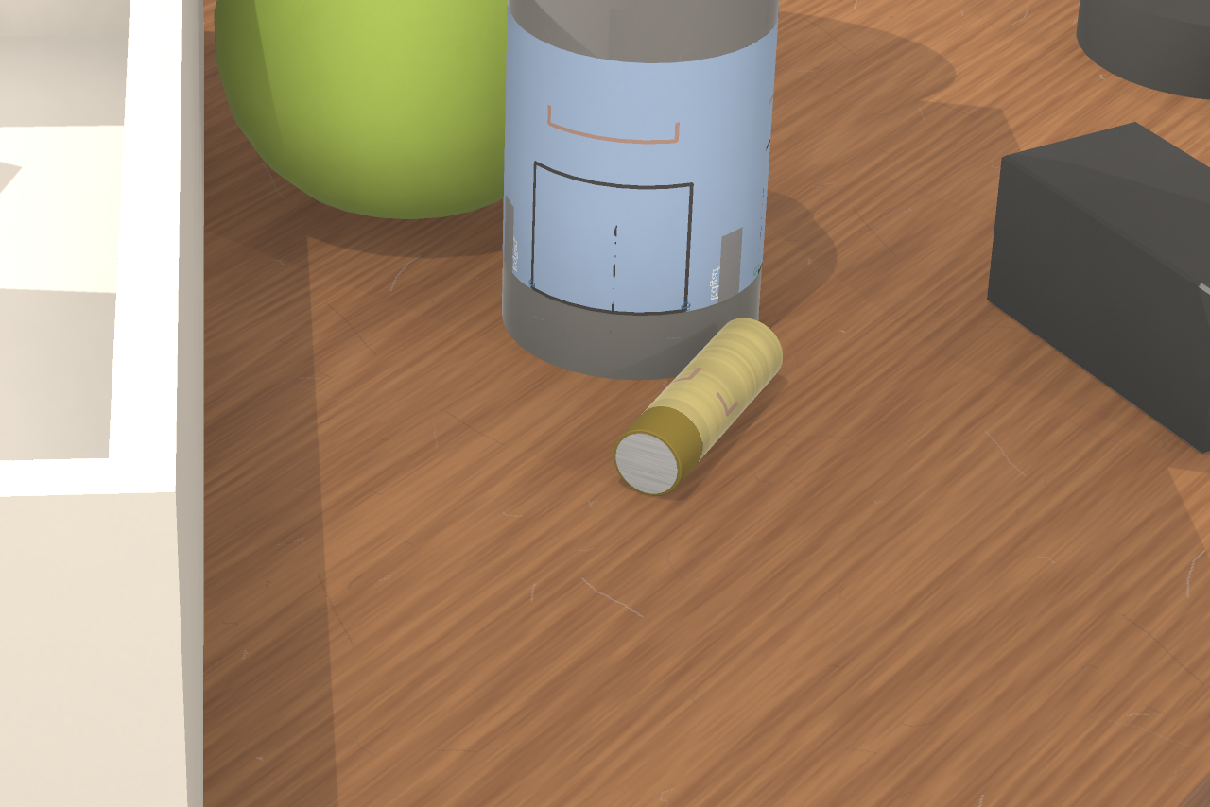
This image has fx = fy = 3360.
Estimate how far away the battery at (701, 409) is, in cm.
65.3
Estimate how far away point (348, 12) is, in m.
0.688
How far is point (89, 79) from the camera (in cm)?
78.5
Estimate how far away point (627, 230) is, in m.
0.663
